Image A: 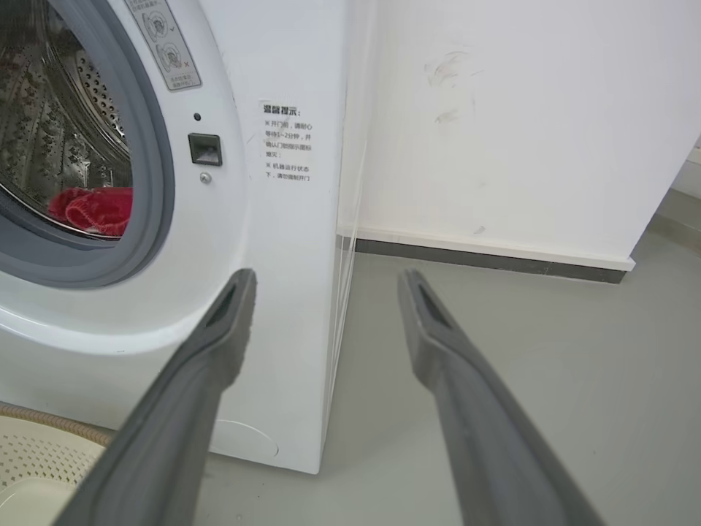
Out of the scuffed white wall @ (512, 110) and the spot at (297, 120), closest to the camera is the spot at (297, 120).
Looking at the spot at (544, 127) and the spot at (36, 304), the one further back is the spot at (544, 127).
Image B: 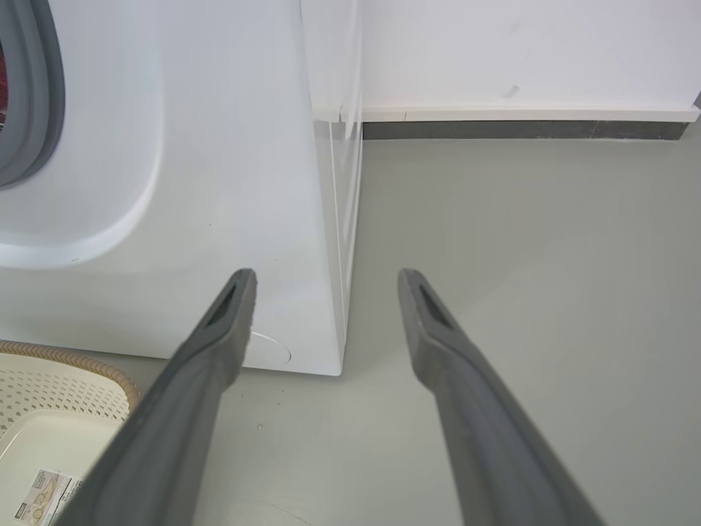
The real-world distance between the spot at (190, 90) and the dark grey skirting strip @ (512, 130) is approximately 79 cm.
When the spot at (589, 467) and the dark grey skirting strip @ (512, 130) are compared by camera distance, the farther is the dark grey skirting strip @ (512, 130).
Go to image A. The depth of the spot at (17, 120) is 52 cm.
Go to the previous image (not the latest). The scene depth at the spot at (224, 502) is 49 cm.
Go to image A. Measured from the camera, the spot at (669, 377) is 73 cm away.
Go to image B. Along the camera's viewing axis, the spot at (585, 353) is 50 cm out.
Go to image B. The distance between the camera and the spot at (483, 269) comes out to 60 cm.
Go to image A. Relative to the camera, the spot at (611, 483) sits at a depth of 56 cm.
